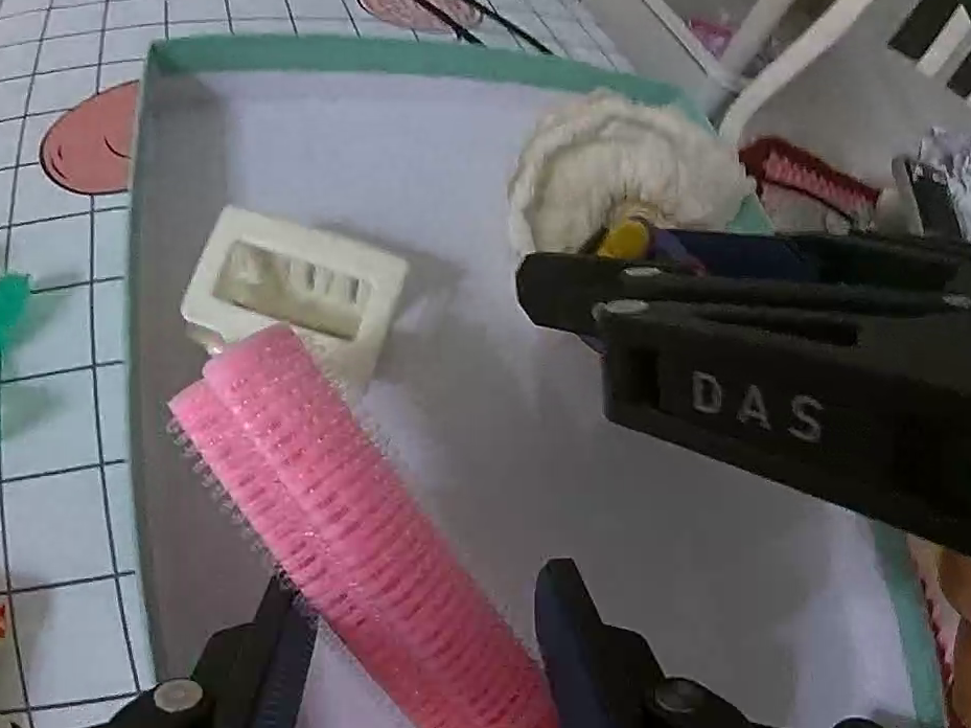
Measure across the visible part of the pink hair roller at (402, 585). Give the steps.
True size ~ 2.4 cm
Opposite edges: (335, 636), (451, 549)
Size in pixels = sqrt((451 - 335)**2 + (636 - 549)**2) = 145 px
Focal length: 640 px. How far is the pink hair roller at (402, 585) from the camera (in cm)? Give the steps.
Distance from the camera = focal length * true size / size in pixels = 640 * 2.4 / 145 = 10.6 cm
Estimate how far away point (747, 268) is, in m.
0.152
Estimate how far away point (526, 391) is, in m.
0.191
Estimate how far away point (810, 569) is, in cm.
19.4
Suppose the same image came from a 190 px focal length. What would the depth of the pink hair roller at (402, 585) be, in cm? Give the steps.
Distance from the camera = focal length * true size / size in pixels = 190 * 2.4 / 145 = 3.1 cm
